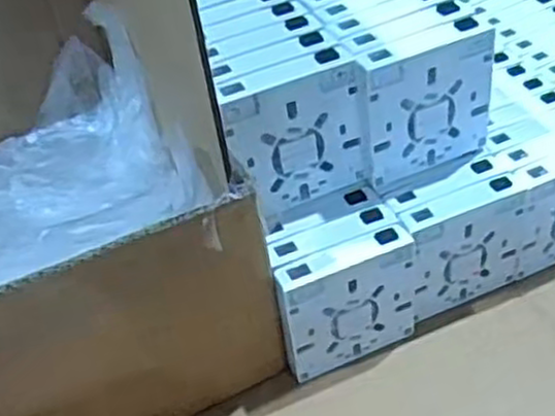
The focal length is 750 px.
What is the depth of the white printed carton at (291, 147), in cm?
45.2
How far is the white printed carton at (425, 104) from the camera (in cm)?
46.9
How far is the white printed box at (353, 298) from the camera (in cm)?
47.8
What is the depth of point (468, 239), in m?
0.492
